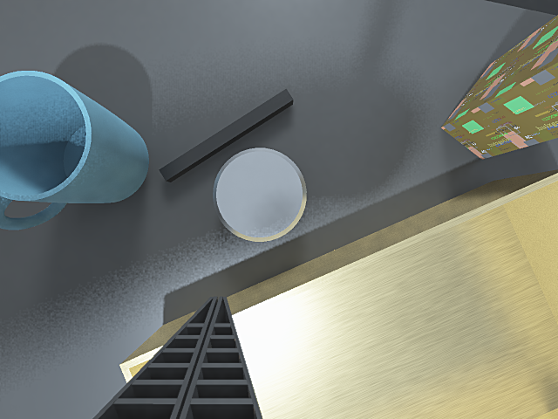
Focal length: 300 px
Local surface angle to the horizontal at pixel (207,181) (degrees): 0
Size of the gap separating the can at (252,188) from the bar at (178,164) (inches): 0.8
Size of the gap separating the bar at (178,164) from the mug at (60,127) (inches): 0.6
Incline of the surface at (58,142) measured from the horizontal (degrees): 87
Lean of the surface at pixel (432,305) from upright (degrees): 90
